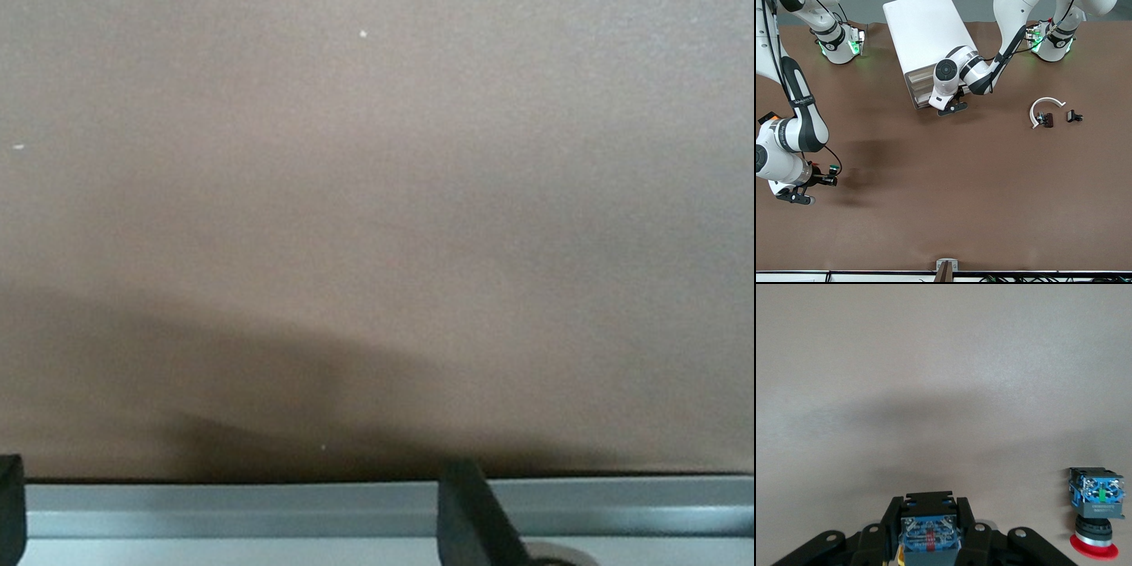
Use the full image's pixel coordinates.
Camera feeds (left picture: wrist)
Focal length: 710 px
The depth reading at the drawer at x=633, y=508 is 171 millimetres.
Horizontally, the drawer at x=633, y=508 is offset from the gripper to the right.
